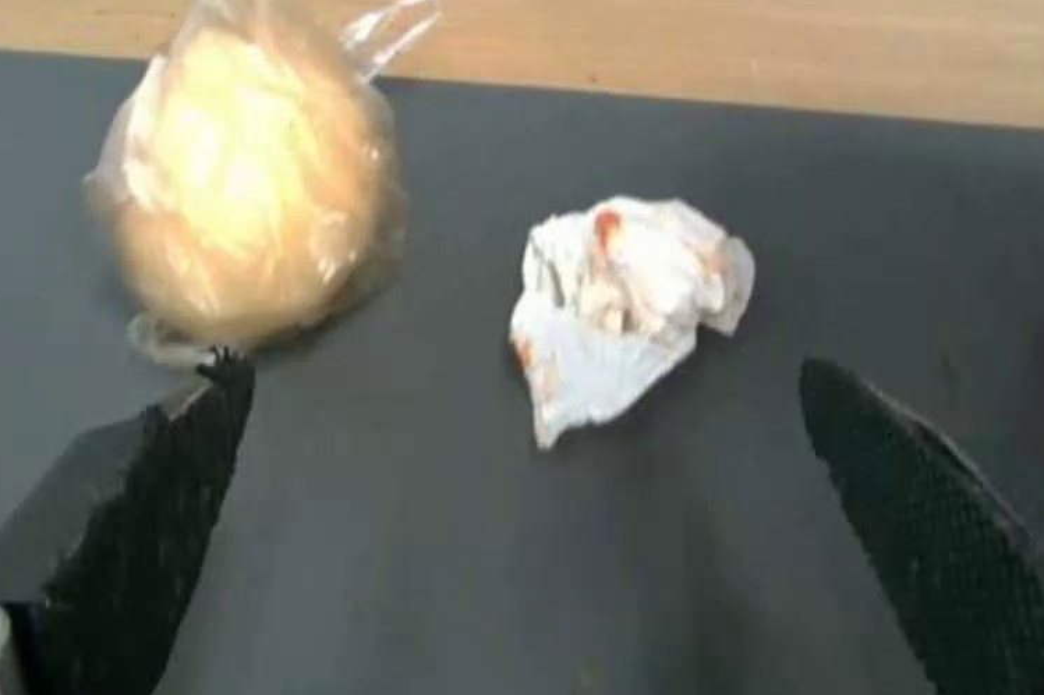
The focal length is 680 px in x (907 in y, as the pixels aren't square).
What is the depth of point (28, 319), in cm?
21.1
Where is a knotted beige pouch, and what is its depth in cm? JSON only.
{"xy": [251, 191], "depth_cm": 17.7}
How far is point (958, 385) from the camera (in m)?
0.200
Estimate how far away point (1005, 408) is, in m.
0.194
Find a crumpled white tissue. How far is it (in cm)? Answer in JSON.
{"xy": [625, 308], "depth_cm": 18.9}
